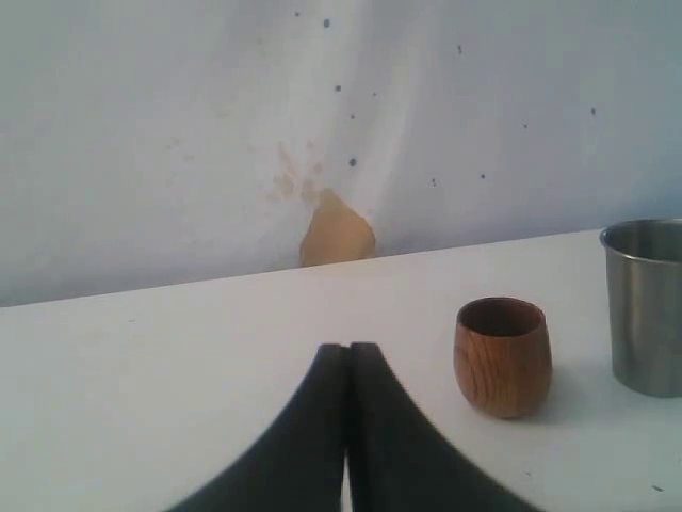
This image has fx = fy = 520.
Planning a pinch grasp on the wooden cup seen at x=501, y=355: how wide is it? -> 72 millimeters
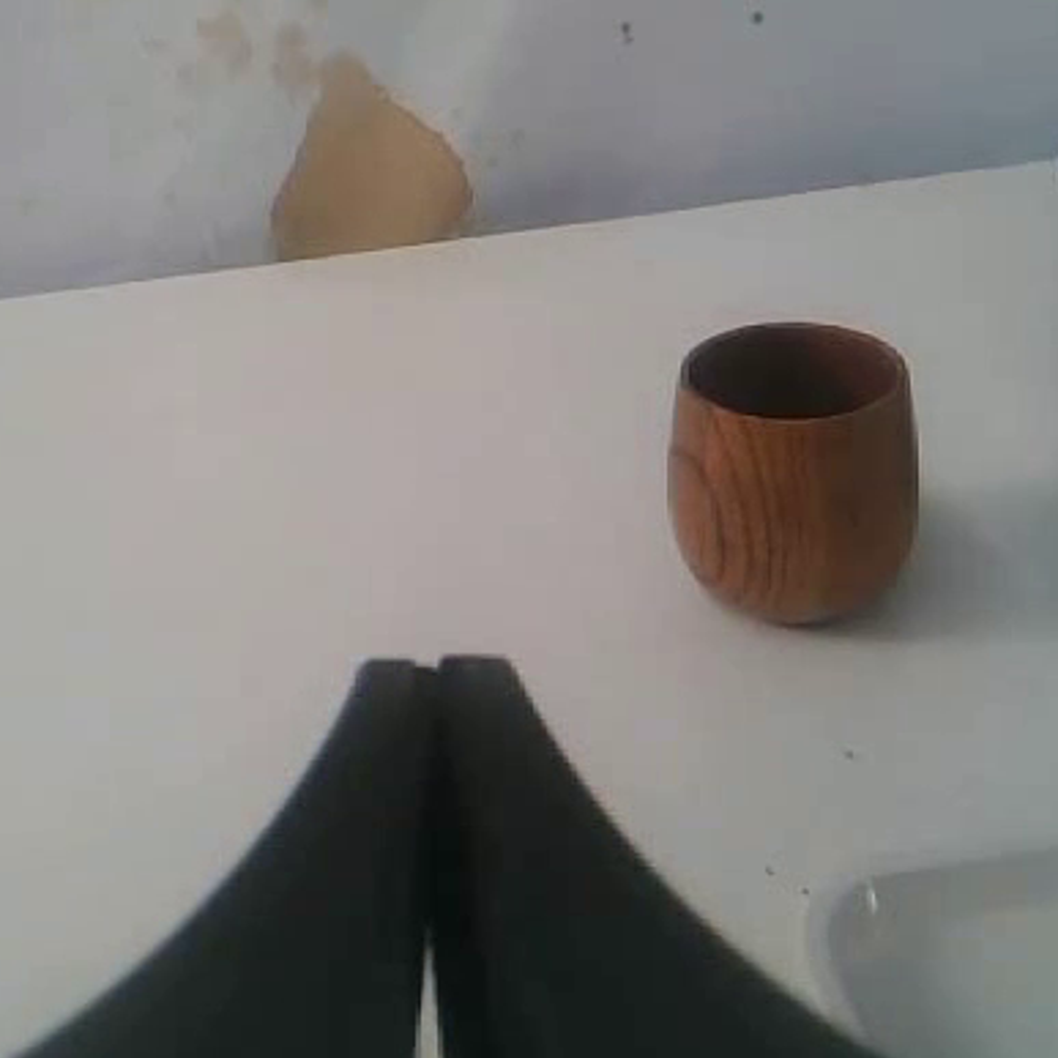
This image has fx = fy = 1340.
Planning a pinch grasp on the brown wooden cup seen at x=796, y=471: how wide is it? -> 71 millimeters
